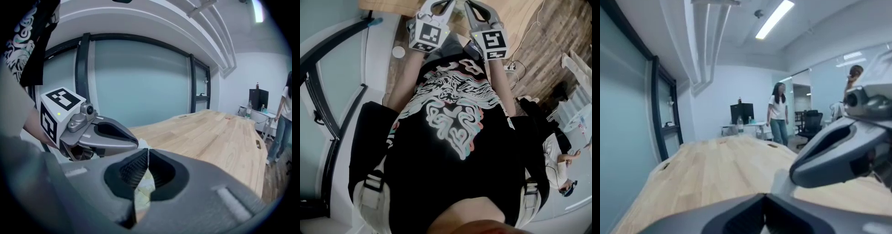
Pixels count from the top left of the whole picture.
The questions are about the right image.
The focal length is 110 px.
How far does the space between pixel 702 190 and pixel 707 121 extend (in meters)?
3.04

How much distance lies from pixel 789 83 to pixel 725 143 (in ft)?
13.18

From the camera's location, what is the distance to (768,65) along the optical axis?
3.92 meters

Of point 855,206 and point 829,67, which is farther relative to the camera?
point 829,67

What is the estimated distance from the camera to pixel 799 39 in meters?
3.41

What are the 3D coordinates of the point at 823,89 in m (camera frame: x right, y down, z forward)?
(2.195, -0.889, 2.838)

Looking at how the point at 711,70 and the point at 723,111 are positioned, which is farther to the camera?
the point at 723,111

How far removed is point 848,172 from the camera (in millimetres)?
61

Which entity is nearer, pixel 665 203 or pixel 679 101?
pixel 665 203

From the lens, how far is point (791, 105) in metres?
4.15

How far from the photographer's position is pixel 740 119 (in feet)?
4.34

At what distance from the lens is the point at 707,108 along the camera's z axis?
3.21 m

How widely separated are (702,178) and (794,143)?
3.38 meters

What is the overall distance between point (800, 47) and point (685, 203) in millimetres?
4607

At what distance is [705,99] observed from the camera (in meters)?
3.21

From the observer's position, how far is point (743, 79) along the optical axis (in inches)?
141.12

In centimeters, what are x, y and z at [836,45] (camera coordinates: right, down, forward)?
(226.7, -203.9, 224.7)
